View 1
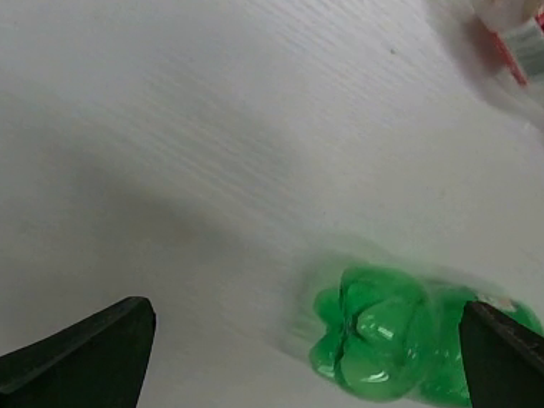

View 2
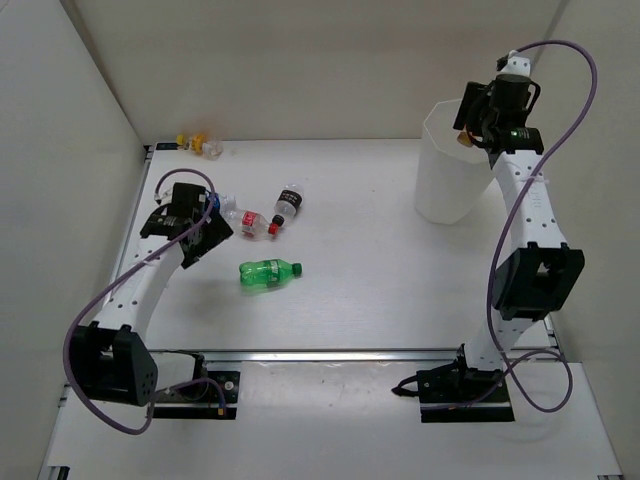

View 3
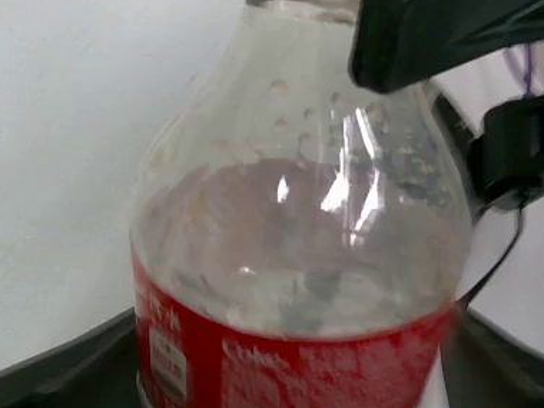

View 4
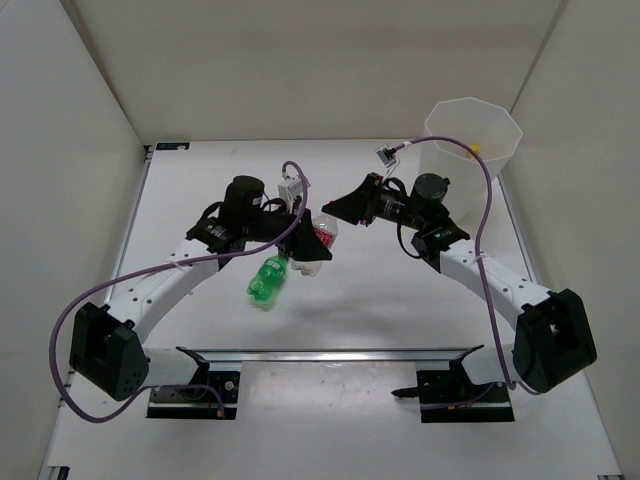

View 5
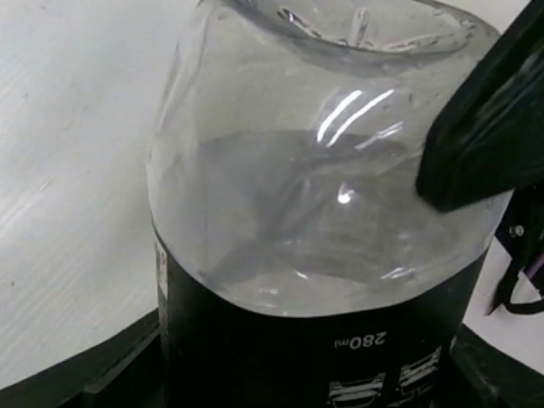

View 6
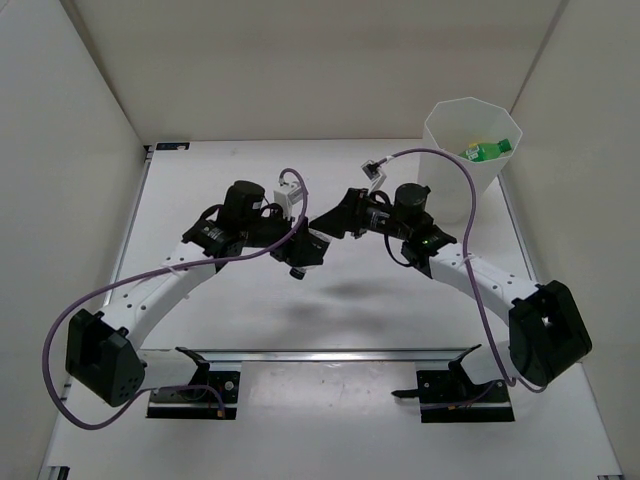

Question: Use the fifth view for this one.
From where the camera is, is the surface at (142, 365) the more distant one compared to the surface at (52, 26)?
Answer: No

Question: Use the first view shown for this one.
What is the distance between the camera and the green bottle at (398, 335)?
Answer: 9 in

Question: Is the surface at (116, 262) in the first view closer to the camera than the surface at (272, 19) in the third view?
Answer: No

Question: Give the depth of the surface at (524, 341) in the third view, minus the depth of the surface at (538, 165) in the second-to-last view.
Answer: 21 in

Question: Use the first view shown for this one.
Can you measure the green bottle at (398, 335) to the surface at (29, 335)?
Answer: 7 in

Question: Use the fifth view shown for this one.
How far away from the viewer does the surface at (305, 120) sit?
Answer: 3 in

